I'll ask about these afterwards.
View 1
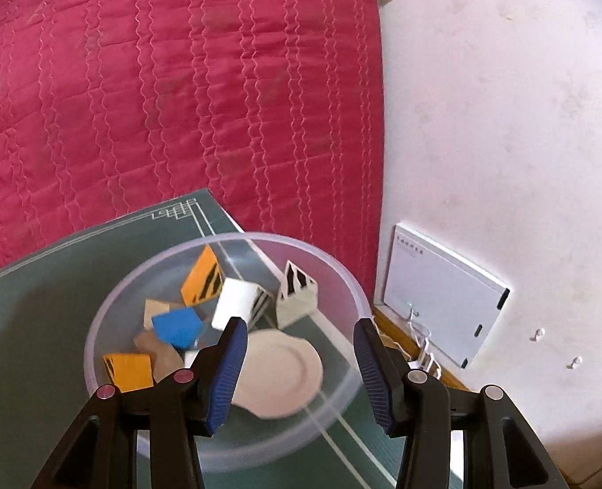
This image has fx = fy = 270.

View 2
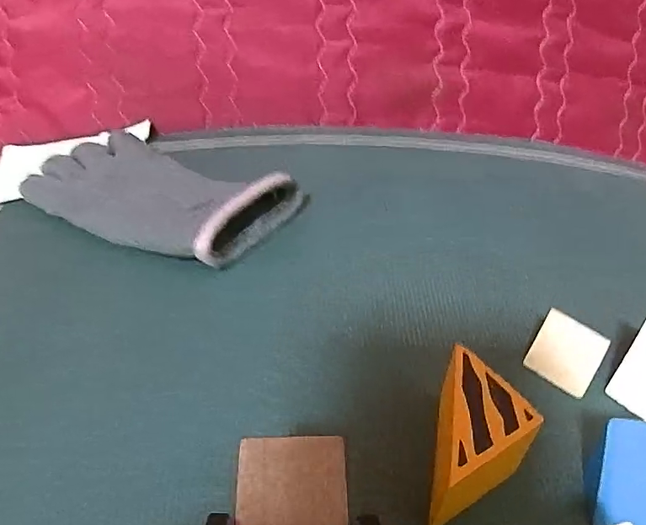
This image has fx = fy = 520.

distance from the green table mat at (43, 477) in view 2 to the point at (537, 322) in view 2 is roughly twenty-two centimetres
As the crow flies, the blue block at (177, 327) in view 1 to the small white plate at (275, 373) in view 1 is nine centimetres.
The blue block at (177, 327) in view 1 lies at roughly nineteen centimetres from the camera.
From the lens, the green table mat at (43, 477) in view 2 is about fifteen centimetres away.
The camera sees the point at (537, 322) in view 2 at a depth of twenty-three centimetres.
